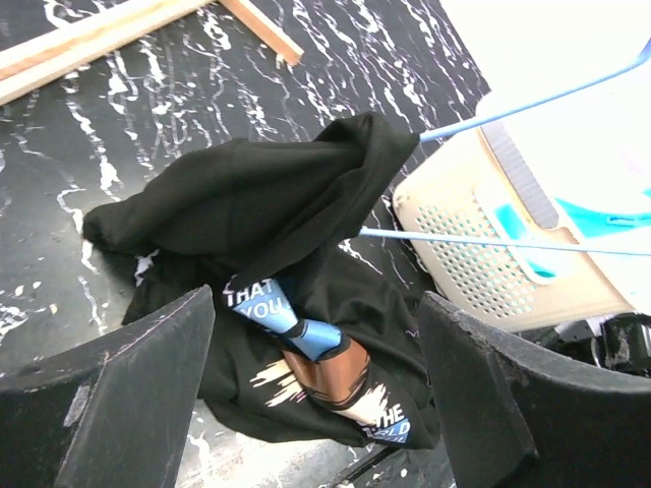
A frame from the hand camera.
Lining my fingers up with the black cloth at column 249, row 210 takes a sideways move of 3.9cm left.
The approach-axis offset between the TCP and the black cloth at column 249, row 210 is 8.4cm.
